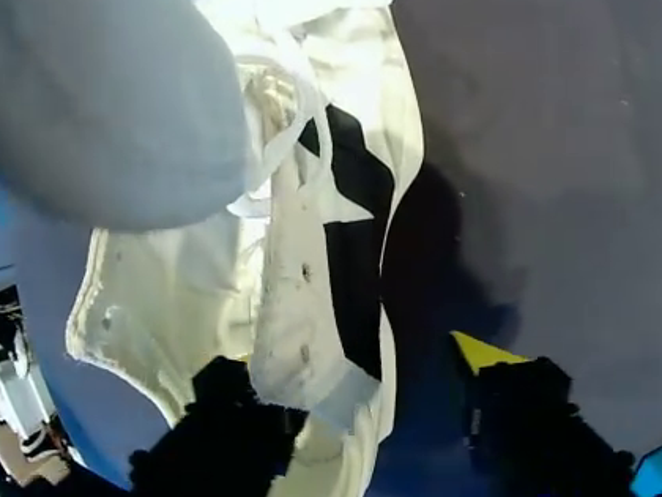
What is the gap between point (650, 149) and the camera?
0.401 ft

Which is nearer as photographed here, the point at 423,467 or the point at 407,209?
the point at 407,209

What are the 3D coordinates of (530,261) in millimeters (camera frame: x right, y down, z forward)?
(102, 9, 150)

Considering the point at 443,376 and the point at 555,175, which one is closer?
the point at 555,175

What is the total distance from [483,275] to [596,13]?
0.181 m

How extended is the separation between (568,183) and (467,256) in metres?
0.069

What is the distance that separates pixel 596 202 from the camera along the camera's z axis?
137mm

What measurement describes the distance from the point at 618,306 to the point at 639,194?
0.070 meters

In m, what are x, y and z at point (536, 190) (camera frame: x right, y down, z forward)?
(0.104, -0.028, 0.143)

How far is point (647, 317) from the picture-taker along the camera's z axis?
139mm

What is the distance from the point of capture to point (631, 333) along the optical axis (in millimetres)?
143

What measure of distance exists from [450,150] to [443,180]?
15mm

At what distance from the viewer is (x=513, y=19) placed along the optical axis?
0.421 feet

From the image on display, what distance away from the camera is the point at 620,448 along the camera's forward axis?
156mm

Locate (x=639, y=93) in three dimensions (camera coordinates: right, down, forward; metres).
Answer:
(0.182, -0.090, 0.117)

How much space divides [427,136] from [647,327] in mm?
194

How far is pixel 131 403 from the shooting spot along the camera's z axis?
22.5 centimetres

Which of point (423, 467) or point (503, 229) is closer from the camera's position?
point (503, 229)

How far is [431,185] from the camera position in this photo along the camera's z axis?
0.505 feet

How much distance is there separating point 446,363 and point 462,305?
0.117ft

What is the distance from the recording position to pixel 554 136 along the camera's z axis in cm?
13.6
